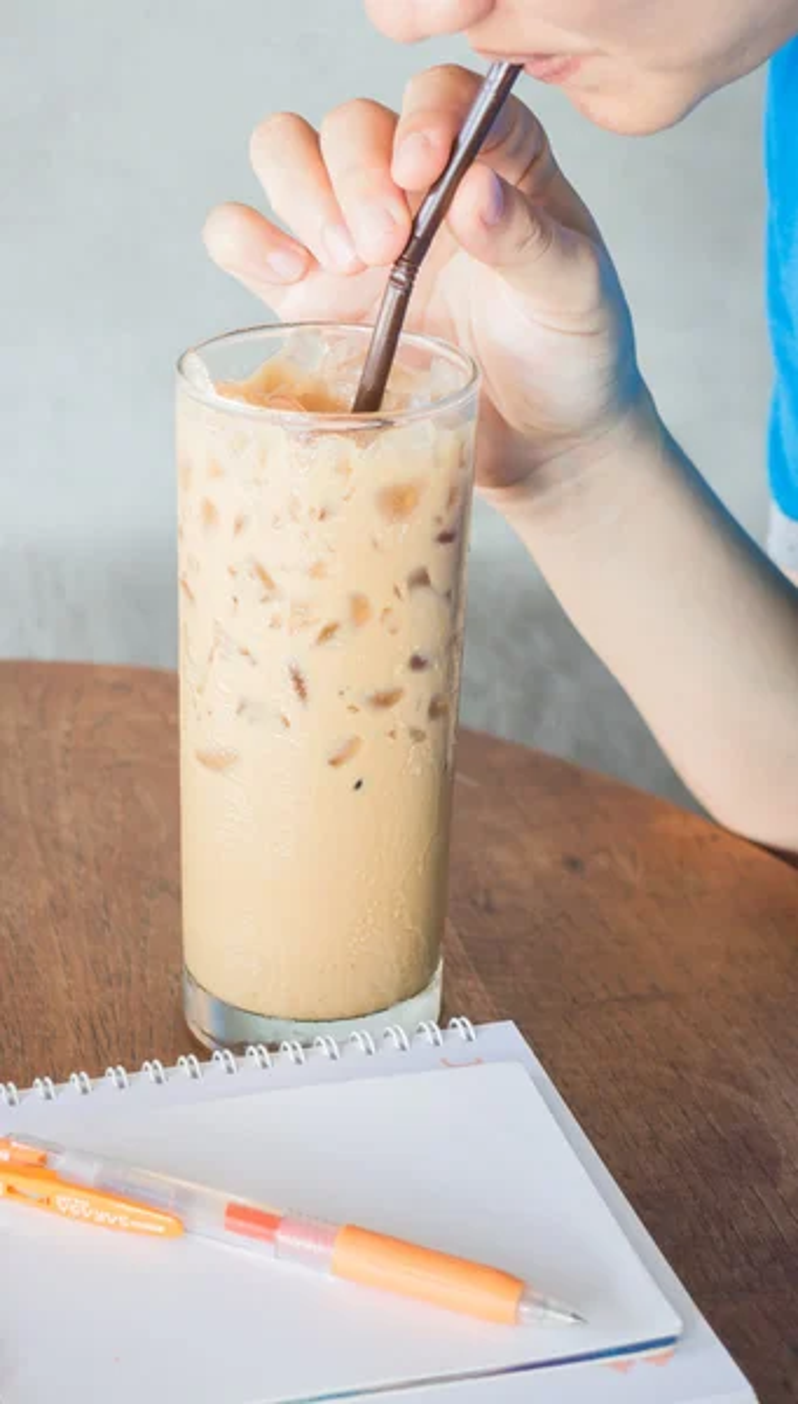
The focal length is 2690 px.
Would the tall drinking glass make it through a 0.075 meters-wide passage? Yes
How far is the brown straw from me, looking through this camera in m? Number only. 0.600
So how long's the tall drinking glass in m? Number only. 0.157
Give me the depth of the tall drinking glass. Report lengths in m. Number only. 0.585
